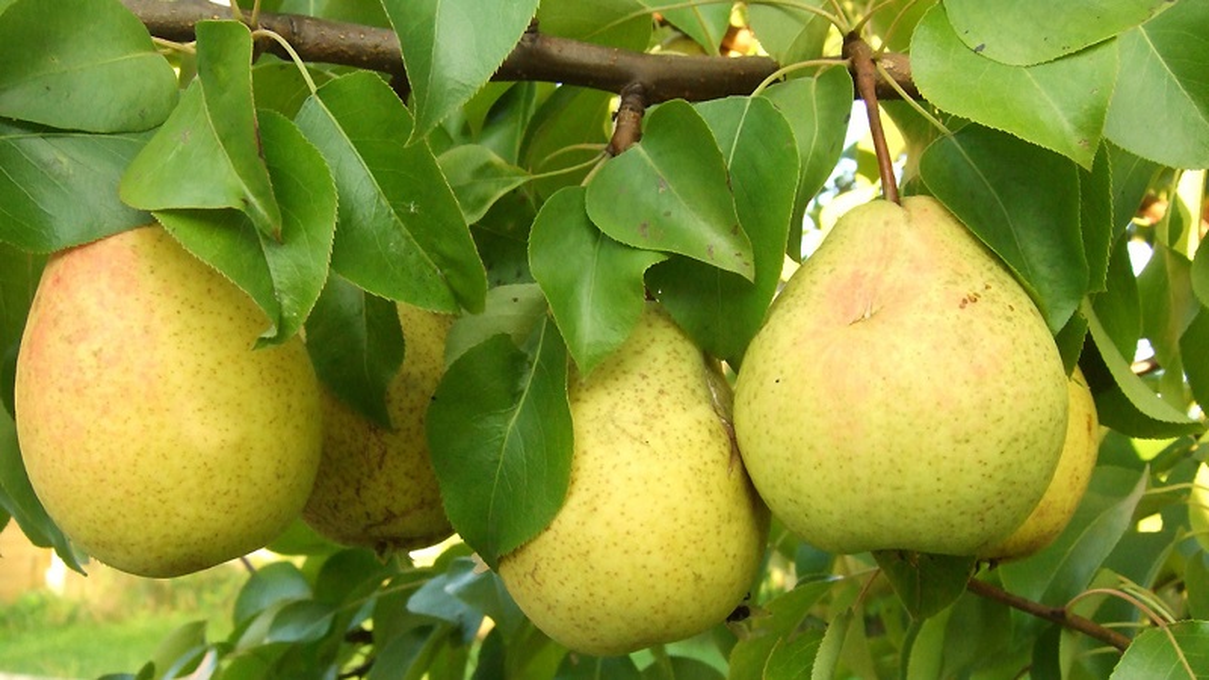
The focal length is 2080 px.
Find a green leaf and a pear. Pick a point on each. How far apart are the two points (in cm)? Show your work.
Green leaf: pixel (762, 221), depth ≈ 52.7 cm
Pear: pixel (901, 390), depth ≈ 48.5 cm
Offset across the image ≈ 5.1 cm
Depth offset = 52.7 - 48.5 = 4.2 cm
Total distance = sqrt(offset across the image^2 + depth offset^2) = sqrt(5.1^2 + 4.2^2) = 6.6 cm
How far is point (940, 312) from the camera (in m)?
0.50
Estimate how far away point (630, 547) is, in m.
0.52
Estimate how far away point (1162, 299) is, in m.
0.70
